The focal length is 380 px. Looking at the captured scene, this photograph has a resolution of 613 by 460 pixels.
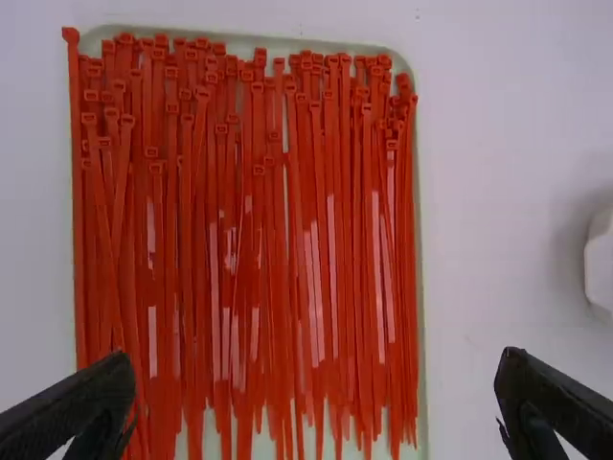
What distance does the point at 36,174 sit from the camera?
258 millimetres

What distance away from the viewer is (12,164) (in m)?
0.255

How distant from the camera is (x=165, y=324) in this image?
0.888 ft

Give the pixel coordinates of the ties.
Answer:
[239,240]

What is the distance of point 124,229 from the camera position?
10.44 inches

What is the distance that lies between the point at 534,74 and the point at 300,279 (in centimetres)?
29.9

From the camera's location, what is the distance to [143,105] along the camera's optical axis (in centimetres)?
26.8

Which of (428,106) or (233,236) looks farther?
(428,106)

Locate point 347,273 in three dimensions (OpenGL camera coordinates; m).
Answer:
(0.026, -0.032, -0.302)

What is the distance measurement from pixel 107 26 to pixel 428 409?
0.394 metres

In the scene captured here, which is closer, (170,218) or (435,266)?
(170,218)

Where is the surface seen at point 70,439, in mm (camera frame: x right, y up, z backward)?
(-47, -40, -72)

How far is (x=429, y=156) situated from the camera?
1.078 ft

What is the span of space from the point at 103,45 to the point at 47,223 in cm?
13.2

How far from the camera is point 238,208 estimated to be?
0.931ft

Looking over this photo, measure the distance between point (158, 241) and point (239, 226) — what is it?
0.194ft

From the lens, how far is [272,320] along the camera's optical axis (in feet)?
0.948

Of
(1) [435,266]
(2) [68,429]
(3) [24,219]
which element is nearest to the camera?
(2) [68,429]
